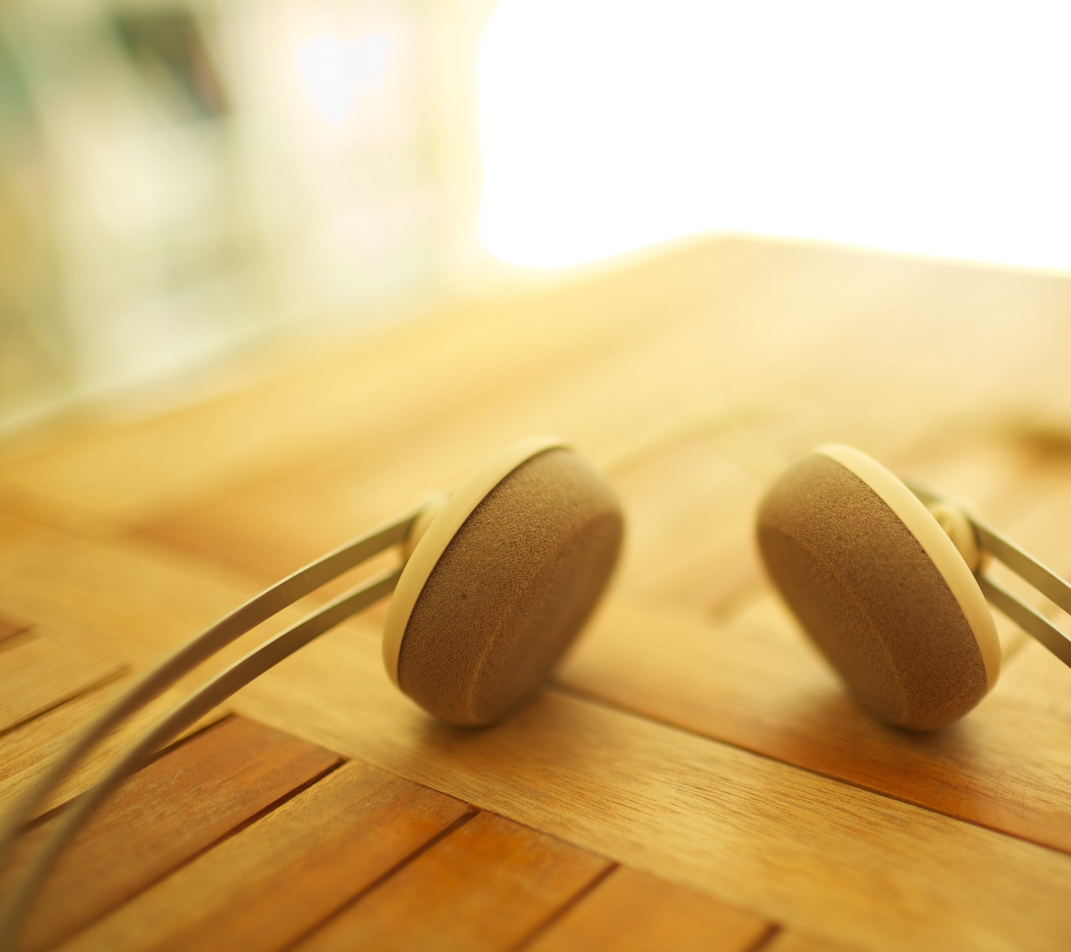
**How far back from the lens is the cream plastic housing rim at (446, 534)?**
0.296 m

